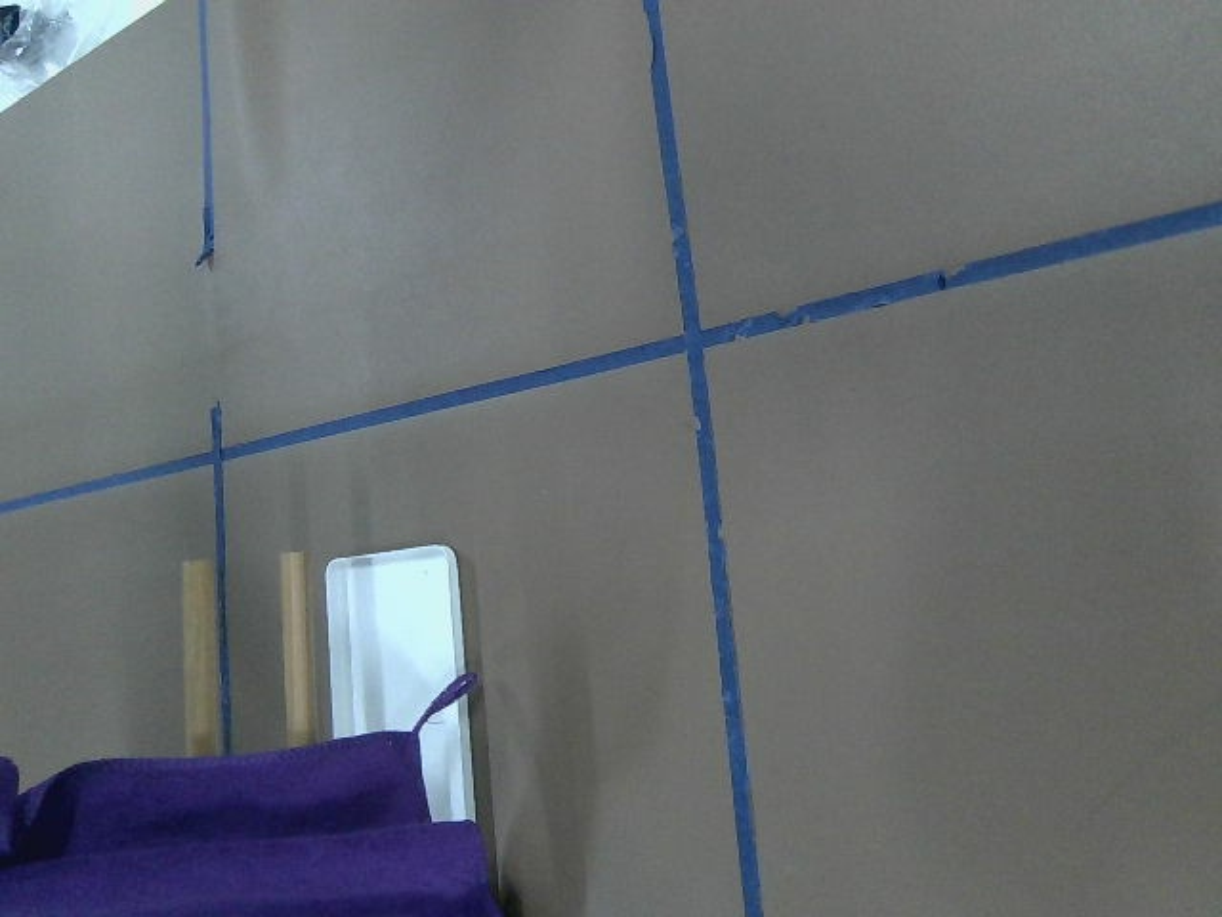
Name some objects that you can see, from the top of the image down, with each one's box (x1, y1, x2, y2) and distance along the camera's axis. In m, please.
- white plastic tray: [327, 544, 475, 820]; 0.566 m
- wooden stick: [281, 552, 317, 747]; 0.464 m
- wooden stick: [181, 560, 221, 757]; 0.463 m

